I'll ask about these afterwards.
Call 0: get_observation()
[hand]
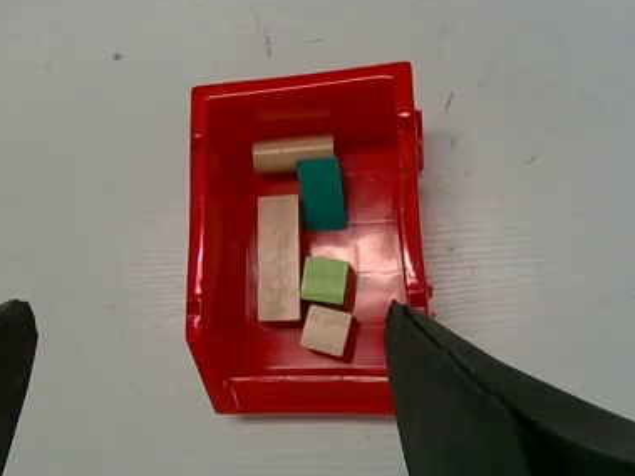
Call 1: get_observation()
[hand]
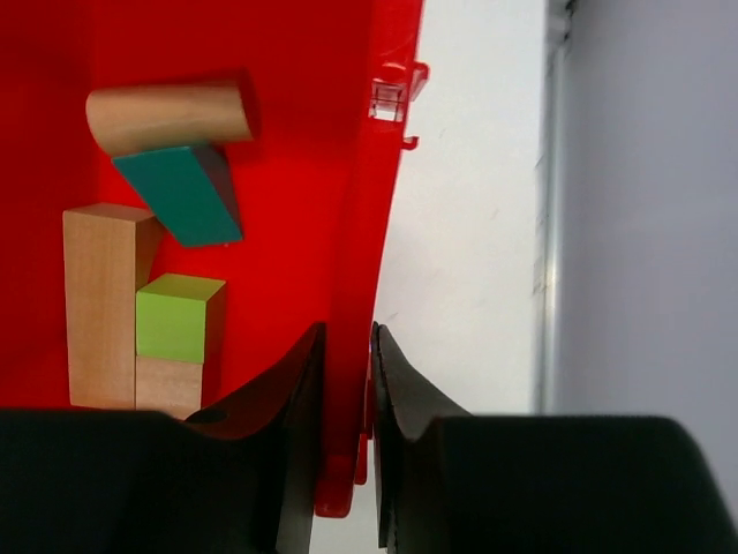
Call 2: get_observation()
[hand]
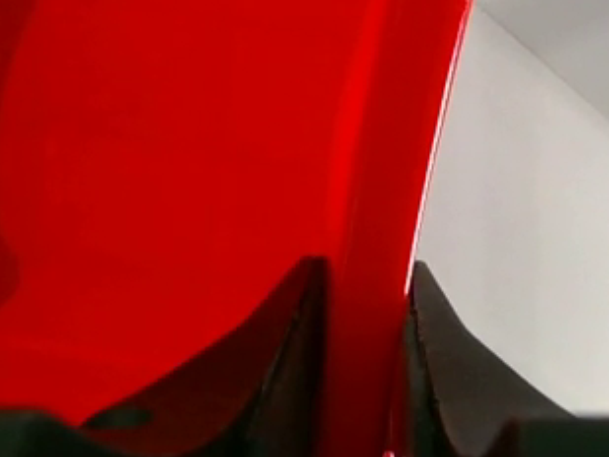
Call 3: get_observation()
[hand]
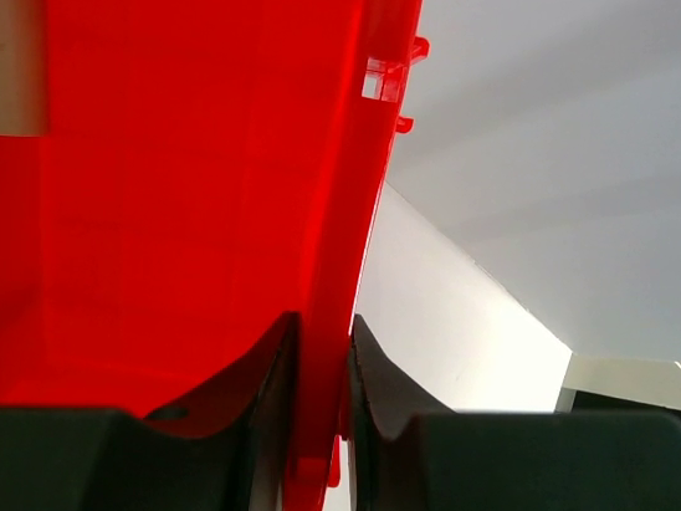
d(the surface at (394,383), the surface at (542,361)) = 35.3 inches.
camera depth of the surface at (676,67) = 16.6 inches.
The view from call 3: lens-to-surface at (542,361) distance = 35.1 inches.
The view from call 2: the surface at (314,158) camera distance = 7.0 inches.
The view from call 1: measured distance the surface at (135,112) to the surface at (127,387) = 3.9 inches.
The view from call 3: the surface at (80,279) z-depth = 7.2 inches.
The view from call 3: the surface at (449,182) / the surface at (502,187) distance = 3.0 inches.
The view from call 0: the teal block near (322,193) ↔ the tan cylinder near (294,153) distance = 1.2 inches.
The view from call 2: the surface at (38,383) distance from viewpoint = 7.5 inches.
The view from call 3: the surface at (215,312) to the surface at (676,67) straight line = 17.8 inches.
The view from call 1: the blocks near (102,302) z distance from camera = 6.5 inches.
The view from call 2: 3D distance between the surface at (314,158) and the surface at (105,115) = 1.9 inches.
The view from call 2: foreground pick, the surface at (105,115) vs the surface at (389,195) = The surface at (389,195).
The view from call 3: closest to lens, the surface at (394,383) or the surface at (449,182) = The surface at (394,383).
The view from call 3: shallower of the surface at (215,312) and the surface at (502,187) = The surface at (215,312).
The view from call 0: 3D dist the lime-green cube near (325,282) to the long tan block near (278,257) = 1.2 inches.
